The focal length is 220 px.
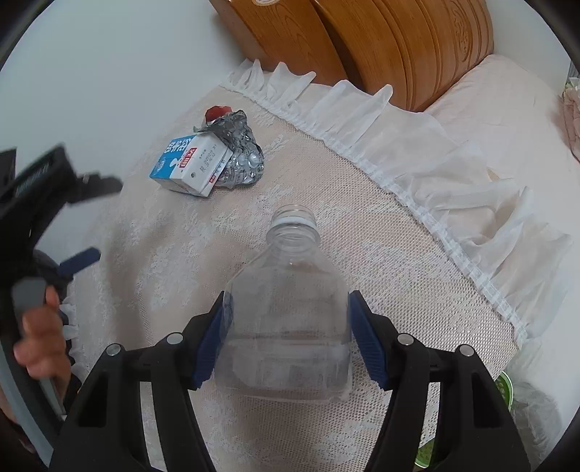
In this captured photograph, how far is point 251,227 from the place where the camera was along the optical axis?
7.98 inches

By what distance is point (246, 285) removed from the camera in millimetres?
107

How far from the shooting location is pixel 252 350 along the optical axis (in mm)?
92

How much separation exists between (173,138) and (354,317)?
16.27 inches

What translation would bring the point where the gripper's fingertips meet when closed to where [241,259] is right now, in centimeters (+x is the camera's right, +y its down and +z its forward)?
(-4.4, -1.8, 6.5)

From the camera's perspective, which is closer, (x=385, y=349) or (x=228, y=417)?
(x=385, y=349)

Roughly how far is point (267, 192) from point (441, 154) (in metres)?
0.165

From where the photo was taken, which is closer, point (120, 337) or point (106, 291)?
point (120, 337)

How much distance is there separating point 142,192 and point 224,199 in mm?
206

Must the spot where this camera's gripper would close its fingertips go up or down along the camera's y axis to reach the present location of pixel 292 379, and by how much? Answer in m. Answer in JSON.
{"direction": "down", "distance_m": 0.028}

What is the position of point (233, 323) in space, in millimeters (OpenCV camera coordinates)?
(-26, 40, 98)

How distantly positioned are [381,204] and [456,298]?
0.091m

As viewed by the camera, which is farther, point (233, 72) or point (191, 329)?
point (233, 72)

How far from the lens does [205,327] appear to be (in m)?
0.082

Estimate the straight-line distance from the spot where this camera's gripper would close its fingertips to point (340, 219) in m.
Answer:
0.078

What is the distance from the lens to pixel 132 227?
0.294 meters

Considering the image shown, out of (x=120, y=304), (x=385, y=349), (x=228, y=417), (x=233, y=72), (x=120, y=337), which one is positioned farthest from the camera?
(x=233, y=72)

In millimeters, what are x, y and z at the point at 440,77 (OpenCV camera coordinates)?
(480, -511, 440)

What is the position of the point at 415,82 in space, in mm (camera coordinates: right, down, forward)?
(329, -408, 406)

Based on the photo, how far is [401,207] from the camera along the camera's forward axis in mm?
155

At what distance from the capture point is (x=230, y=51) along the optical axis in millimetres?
322

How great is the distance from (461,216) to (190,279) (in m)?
0.249

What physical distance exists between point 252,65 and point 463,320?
1.528ft

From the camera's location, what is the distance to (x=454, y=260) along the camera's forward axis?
0.124 m

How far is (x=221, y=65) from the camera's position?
0.339 metres

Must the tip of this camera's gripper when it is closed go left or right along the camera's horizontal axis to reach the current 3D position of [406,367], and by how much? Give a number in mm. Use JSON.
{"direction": "right", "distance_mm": 37}

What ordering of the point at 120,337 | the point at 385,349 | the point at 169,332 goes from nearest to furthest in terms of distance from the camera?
the point at 385,349 → the point at 169,332 → the point at 120,337
